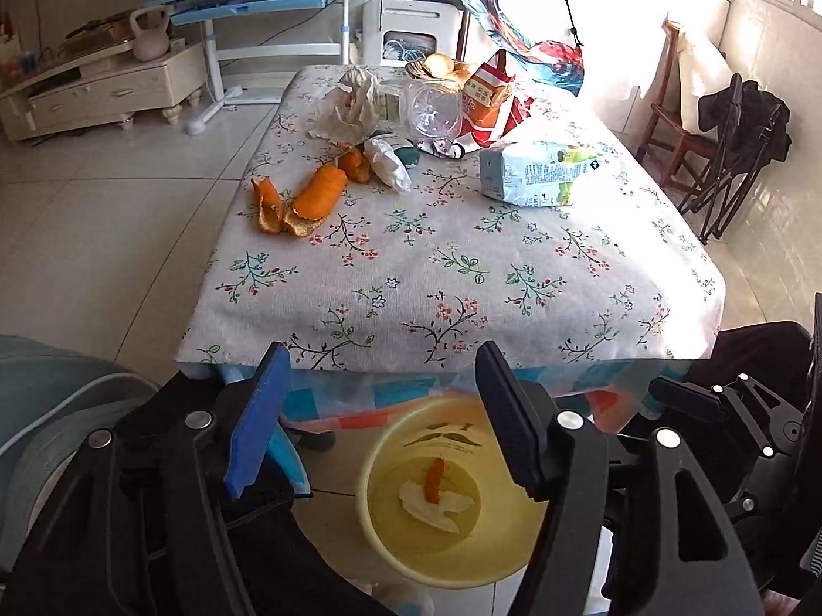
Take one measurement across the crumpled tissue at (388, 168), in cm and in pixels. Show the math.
Physical span: about 5.6 cm
Opposite edges: (369, 138), (403, 191)
Apparent span = sqrt((403 - 369)^2 + (191 - 138)^2) = 63 px
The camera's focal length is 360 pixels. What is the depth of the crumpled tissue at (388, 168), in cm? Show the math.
Depth = focal length * physical span / apparent span = 360 * 5.6 / 63 = 32.0 cm
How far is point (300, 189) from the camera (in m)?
0.317
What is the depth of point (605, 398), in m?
0.390
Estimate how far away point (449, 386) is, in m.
0.324
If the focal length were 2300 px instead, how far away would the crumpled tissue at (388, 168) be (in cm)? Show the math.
Depth = focal length * physical span / apparent span = 2300 * 5.6 / 63 = 204.4 cm
